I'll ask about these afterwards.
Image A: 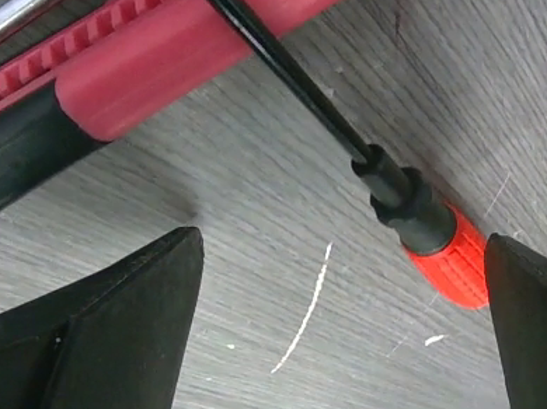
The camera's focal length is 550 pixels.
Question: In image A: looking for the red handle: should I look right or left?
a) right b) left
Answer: a

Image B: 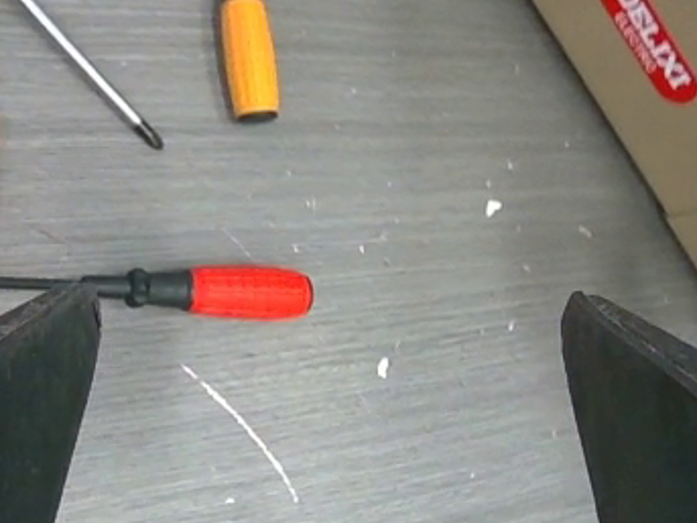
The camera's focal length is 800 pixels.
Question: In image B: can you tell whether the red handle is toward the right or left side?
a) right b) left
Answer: b

